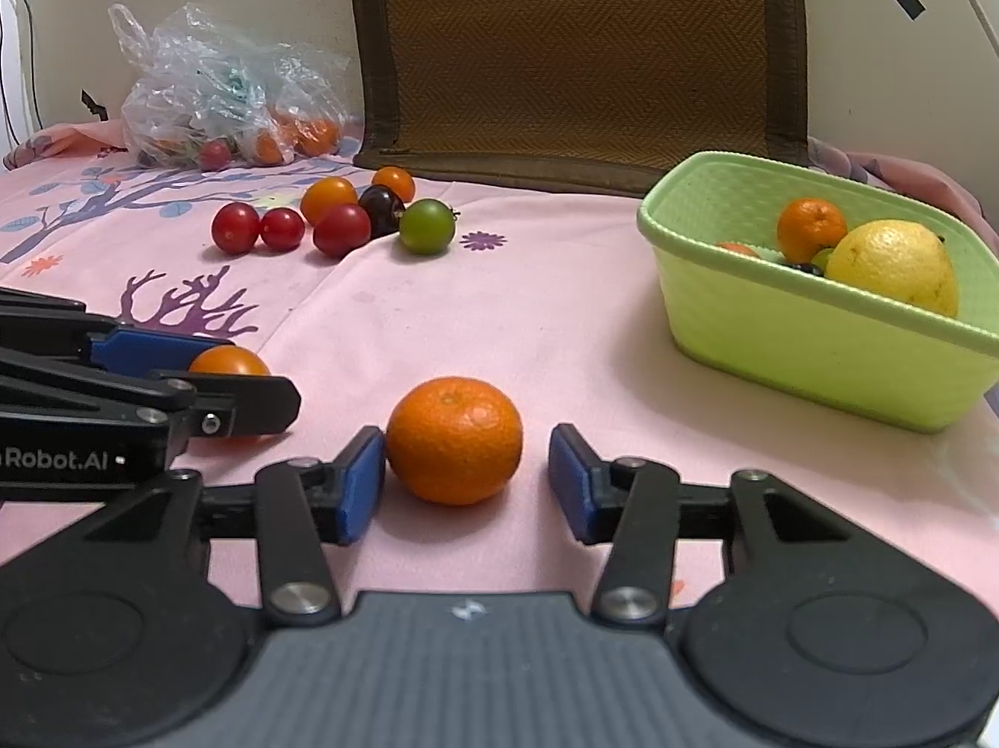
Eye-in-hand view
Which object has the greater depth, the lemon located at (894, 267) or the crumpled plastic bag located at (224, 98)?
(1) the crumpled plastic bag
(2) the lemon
1

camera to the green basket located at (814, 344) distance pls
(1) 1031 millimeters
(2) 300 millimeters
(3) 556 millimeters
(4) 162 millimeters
4

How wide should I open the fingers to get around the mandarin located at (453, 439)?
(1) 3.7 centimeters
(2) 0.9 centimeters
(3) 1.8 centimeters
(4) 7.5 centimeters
1

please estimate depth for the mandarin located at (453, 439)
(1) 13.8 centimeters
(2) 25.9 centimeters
1

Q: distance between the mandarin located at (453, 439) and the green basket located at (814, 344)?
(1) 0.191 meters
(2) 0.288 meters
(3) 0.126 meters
3

